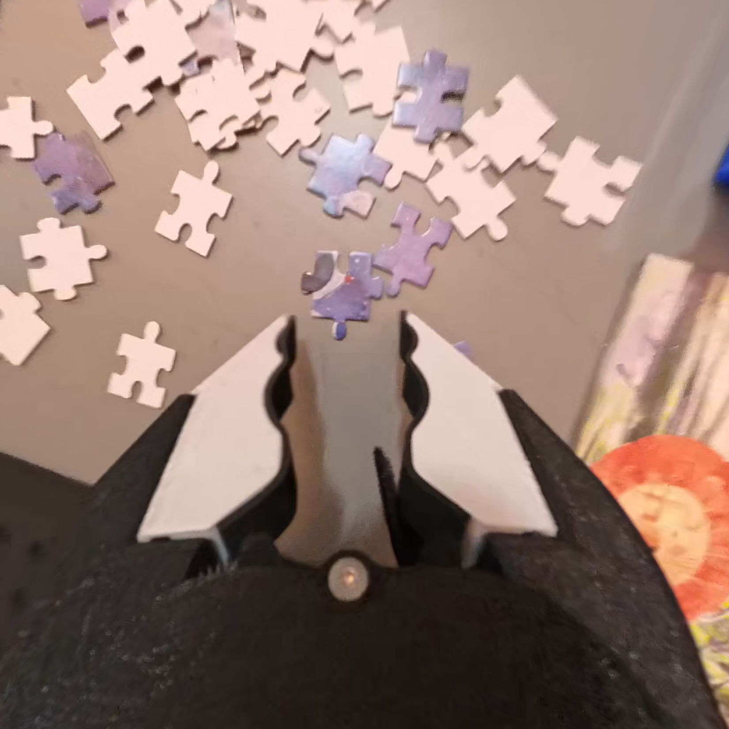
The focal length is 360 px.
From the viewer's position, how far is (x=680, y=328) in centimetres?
16.6

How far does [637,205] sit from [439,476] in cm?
16.9

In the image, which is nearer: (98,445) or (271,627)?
(271,627)

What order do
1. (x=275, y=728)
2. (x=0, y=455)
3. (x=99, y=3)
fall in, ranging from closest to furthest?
(x=275, y=728) < (x=99, y=3) < (x=0, y=455)

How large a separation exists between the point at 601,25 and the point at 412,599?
0.229 m

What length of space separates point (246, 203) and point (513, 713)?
0.600 ft

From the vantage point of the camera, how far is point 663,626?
0.053 metres

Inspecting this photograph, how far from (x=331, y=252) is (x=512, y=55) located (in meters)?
0.118

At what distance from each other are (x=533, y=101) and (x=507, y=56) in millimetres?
23

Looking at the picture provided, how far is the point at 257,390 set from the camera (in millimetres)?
92

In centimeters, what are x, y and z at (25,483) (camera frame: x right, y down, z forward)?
(-16.6, 5.8, 17.0)

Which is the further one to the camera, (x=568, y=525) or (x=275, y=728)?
(x=568, y=525)

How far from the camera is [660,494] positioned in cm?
17.6

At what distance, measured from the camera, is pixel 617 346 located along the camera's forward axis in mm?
168

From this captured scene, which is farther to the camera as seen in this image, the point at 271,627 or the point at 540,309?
the point at 540,309

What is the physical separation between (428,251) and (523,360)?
0.225ft

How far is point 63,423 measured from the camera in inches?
6.99

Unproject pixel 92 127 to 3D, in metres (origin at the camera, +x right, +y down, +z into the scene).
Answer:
(-0.128, -0.112, 0.158)

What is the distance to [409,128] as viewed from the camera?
159mm

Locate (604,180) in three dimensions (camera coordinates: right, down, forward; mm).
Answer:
(107, -83, 160)

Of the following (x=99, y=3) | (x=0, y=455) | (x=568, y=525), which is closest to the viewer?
(x=568, y=525)

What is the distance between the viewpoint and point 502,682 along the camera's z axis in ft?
0.145

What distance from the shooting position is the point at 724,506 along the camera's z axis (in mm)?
176
